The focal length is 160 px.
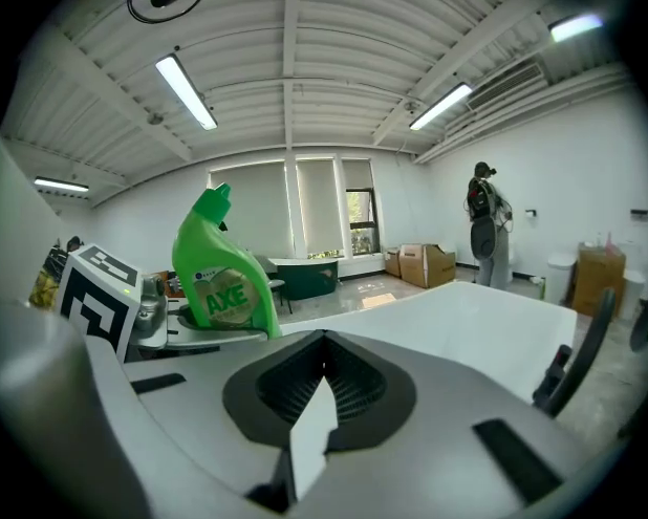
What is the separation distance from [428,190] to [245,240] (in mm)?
4121

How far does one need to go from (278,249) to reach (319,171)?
1715mm

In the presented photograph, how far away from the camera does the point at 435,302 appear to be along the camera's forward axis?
747 mm

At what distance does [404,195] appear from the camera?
3.078 metres

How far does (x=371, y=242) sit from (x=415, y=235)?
3.298 feet

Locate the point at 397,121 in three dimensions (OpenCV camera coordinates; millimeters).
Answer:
(1139, -2132, 1823)

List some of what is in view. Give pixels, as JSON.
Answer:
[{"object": "bottle", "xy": [222, 273]}]

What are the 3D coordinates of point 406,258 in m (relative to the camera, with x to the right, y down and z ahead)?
(1.325, -0.013, 2.377)

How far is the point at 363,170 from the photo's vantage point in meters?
3.026

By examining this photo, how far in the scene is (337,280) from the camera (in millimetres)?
2521

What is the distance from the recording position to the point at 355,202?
10.466 feet

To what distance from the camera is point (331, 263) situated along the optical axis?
241.1cm

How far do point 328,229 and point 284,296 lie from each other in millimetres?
1544

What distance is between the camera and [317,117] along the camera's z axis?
1971 millimetres

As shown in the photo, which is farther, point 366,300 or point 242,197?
point 242,197

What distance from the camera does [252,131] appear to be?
203.7 centimetres
